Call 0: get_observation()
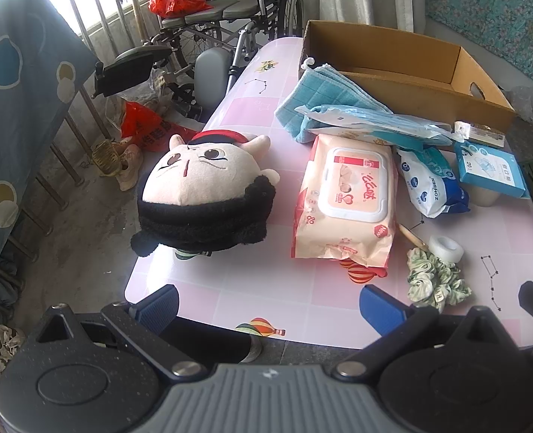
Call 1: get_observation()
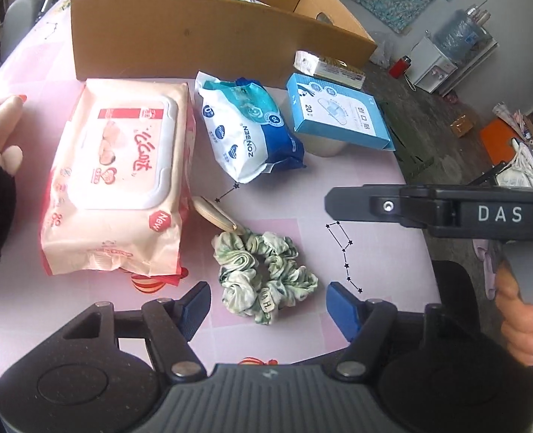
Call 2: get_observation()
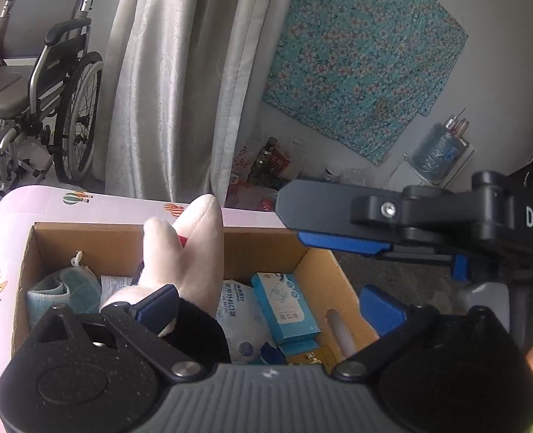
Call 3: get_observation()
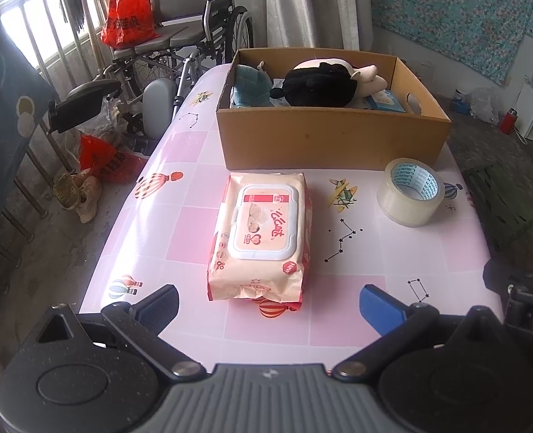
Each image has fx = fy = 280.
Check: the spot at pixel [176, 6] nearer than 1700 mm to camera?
yep
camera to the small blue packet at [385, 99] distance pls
558 mm, roughly.
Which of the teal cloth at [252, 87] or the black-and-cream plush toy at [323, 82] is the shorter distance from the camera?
The black-and-cream plush toy, I think.
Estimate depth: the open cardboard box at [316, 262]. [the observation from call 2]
Its depth is about 404 mm.
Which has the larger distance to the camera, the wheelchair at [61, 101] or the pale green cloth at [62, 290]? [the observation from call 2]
Looks like the wheelchair.
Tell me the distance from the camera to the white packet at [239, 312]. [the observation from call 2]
It's roughly 359 mm from the lens.
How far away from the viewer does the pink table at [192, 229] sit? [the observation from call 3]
Somewhere near 403 mm.
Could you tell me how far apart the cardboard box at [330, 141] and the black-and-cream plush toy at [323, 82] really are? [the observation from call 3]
106 mm or so.
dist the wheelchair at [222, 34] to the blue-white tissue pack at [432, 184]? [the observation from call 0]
I'd say 1401 mm.
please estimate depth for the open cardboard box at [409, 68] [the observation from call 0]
546 mm or so.
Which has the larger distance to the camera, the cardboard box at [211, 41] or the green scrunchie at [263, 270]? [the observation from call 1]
The cardboard box is the more distant one.
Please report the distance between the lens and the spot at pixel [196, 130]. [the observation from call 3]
Roughly 552 mm from the viewpoint.
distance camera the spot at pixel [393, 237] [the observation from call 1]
328 mm, roughly.
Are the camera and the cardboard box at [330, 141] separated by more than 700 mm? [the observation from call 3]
nope
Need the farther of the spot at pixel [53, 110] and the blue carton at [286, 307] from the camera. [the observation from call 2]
The spot at pixel [53, 110], it's more distant.
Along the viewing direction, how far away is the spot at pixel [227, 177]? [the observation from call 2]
The depth is 841 mm.
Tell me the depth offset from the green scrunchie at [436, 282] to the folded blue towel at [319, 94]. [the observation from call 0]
That's about 99 mm.
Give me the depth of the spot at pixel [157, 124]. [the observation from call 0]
The depth is 1090 mm.
